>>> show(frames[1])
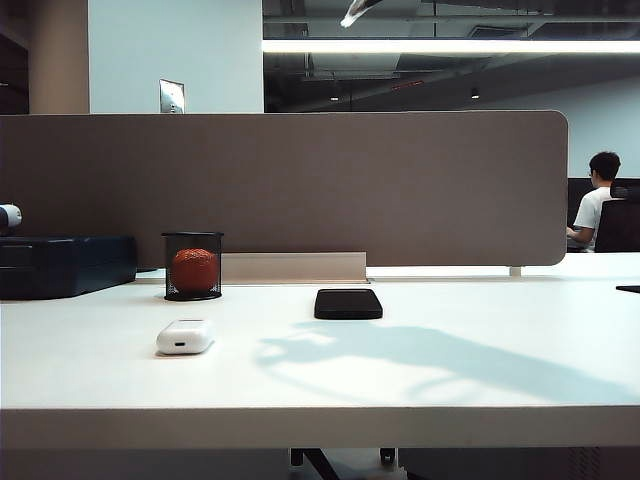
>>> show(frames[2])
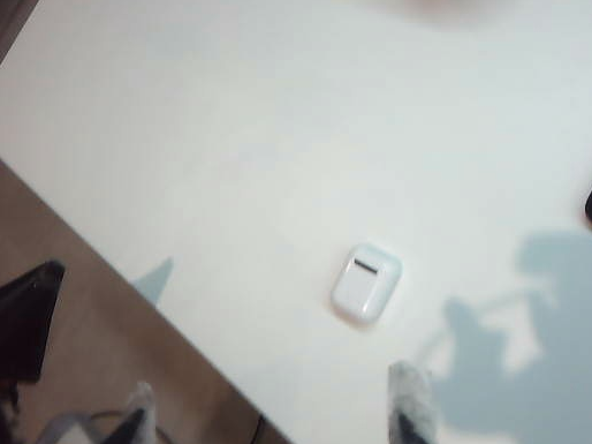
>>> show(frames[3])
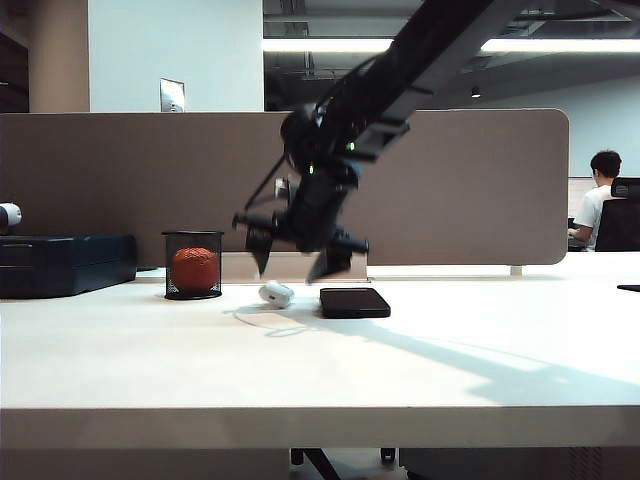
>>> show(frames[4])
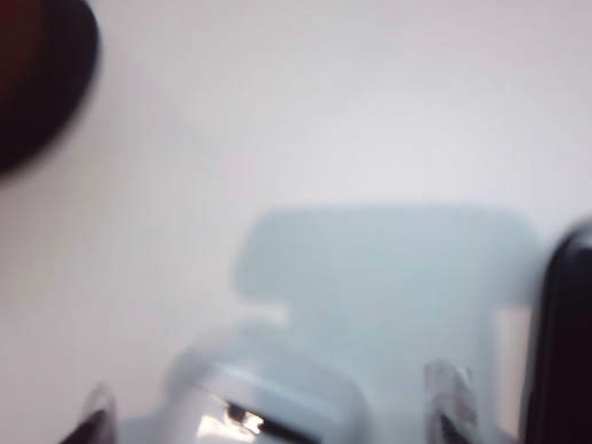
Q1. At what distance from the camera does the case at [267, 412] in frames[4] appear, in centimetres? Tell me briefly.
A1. The case at [267, 412] in frames[4] sits 12.6cm from the camera.

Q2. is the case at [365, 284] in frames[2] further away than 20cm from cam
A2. Yes

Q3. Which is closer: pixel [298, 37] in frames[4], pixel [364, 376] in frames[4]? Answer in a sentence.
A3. Comparing pixel [298, 37] in frames[4] with pixel [364, 376] in frames[4], the nearer to the camera is pixel [364, 376] in frames[4].

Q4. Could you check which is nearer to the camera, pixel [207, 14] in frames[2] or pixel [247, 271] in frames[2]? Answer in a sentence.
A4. Comparing how far pixel [207, 14] in frames[2] and pixel [247, 271] in frames[2] are from the camera, the nearer is pixel [247, 271] in frames[2].

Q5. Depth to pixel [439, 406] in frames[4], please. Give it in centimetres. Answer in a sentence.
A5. Seen from the camera, pixel [439, 406] in frames[4] lies at a depth of 13.3cm.

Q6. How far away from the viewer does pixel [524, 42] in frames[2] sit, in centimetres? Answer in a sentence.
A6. As far as I can tell, pixel [524, 42] in frames[2] is 41.1cm from the camera.

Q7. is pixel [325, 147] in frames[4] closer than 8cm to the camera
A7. No

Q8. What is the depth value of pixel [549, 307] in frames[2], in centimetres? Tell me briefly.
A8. From the lens, pixel [549, 307] in frames[2] is about 35.3cm away.

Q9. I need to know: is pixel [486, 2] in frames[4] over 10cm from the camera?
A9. Yes

